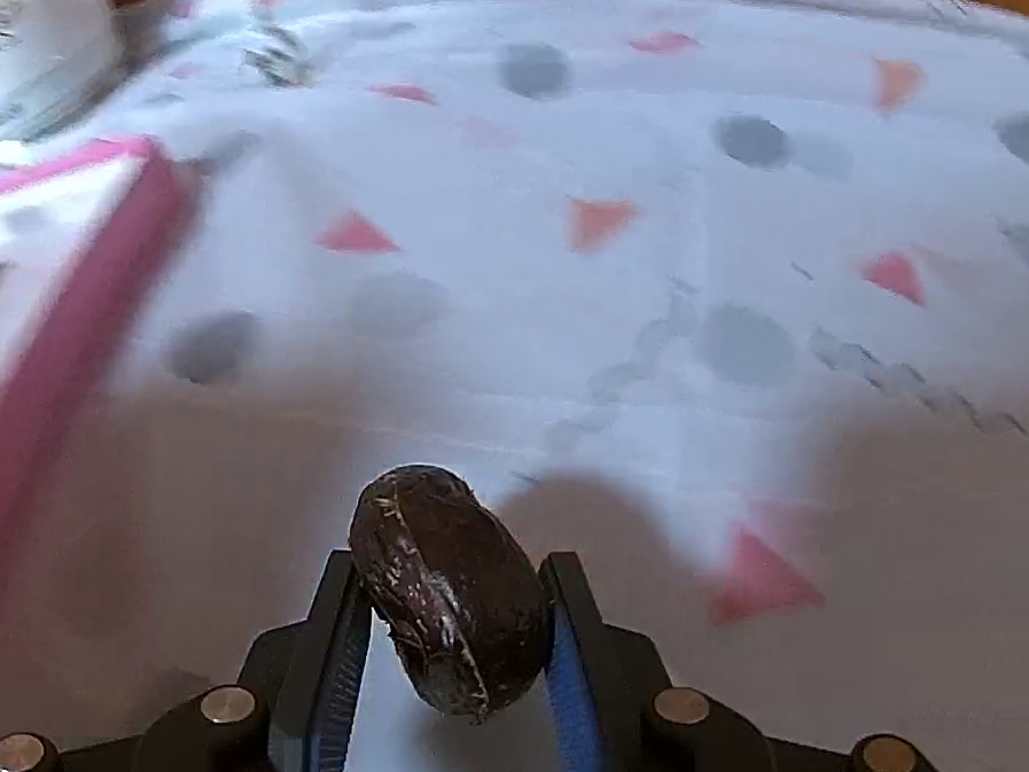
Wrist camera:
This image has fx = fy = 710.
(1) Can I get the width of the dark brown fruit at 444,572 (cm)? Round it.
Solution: 2 cm.
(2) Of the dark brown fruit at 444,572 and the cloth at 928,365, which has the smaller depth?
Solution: The dark brown fruit.
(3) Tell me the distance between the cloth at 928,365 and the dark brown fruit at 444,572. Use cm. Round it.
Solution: 16 cm.
